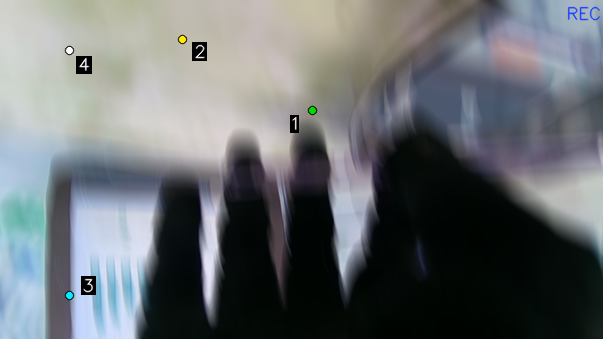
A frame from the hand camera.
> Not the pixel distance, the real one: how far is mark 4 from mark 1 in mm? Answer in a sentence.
My estimate is 134 mm.
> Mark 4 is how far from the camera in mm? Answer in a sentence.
Its depth is about 133 mm.
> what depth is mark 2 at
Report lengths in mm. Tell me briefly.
115 mm, roughly.
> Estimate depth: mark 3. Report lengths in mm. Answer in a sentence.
I'd say 373 mm.
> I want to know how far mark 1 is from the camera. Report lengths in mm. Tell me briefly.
160 mm, roughly.
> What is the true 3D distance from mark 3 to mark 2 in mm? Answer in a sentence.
It comes to 457 mm.
